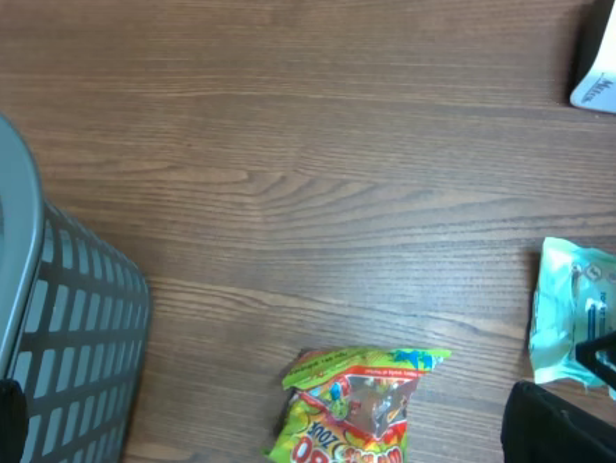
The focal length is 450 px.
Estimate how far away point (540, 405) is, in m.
0.083
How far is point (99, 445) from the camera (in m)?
0.363
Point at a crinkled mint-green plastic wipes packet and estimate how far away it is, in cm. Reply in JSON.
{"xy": [583, 293], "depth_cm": 39.4}
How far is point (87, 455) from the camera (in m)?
0.340
